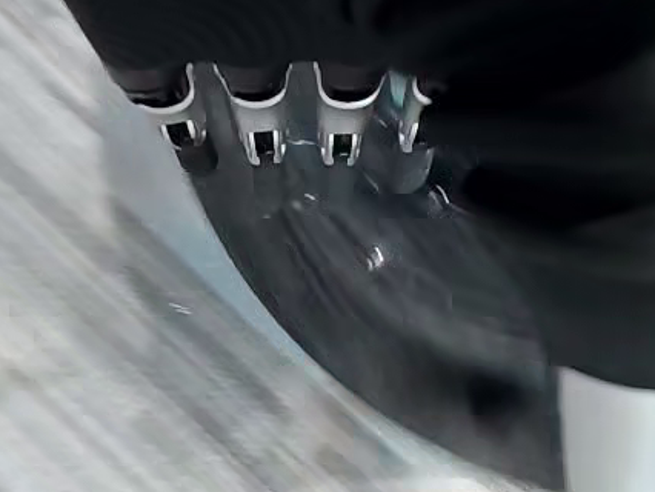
How far is the spot at pixel (608, 432) from me, looking through this camera (cm)? Just the number. Answer: 9
how much farther is the spot at pixel (352, 259) compared to the spot at pixel (511, 156)
Give it in cm. Just the number. Answer: 25
Report the depth value at the spot at pixel (491, 279). Give it in cm. Just the number. Answer: 24
